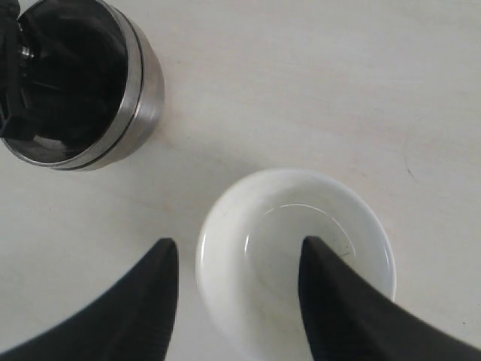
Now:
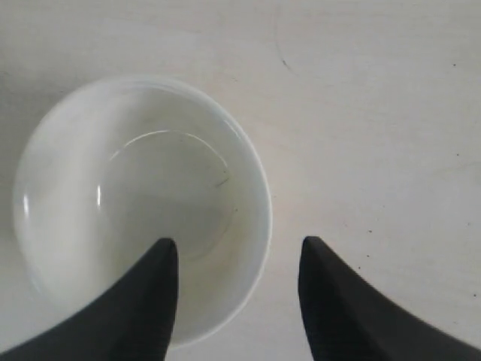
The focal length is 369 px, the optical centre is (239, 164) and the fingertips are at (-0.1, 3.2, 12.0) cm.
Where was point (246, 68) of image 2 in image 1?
[376, 170]
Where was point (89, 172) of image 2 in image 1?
[244, 224]
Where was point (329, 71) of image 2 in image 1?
[446, 184]
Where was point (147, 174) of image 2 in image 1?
[285, 234]
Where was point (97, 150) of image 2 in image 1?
[254, 210]
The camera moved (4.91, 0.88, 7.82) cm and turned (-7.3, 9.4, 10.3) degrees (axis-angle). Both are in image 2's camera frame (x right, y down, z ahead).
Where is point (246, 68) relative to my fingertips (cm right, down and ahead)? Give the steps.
Same point in image 1: (376, 170)
Lens distortion: small
Corrected for the turn = (376, 170) rotated by (7.3, -9.4, -10.3) degrees = (307, 105)
Parallax in x = 307 - 246 = 61 px
Pixels from centre = 307 - 239 = 68 px
Depth = (focal length * move right - pixels from centre * move ahead) / parallax = (369 * 4.91 - 68 * 7.82) / 61 = (1811.79 - 531.76) / 61 = 1280.03 / 61 = 21.0 cm
Right of the camera = (x - centre x) * depth / focal length = (246 - 239) * 21.0 / 369 = 0.4 cm
Down from the camera = (y - centre y) * depth / focal length = (68 - 164) * 21.0 / 369 = -5.5 cm
Offset = (right, down, depth) - fingertips = (0.4, -5.5, 21.0) - (-0.1, 3.2, 12.0) = (0.5, -8.7, 9.0) cm
If I closed now, would that point be between the fingertips? no
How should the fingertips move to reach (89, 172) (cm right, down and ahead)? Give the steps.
Same point in image 1: (244, 224)
Lens distortion: small
Corrected for the turn = (244, 224) rotated by (7.3, -9.4, -10.3) degrees = (190, 181)
Parallax in x = 190 - 89 = 101 px
Pixels from centre = 190 - 239 = -49 px
Depth = (focal length * move right - pixels from centre * move ahead) / parallax = (369 * 4.91 - (-49) * 7.82) / 101 = (1811.79 - (-383.18)) / 101 = 2194.97 / 101 = 21.7 cm
Right of the camera = (x - centre x) * depth / focal length = (89 - 239) * 21.7 / 369 = -8.8 cm
Down from the camera = (y - centre y) * depth / focal length = (172 - 164) * 21.7 / 369 = 0.5 cm
Offset = (right, down, depth) - fingertips = (-8.8, 0.5, 21.7) - (-0.1, 3.2, 12.0) = (-8.7, -2.7, 9.7) cm
If I closed now, would that point be between the fingertips? no
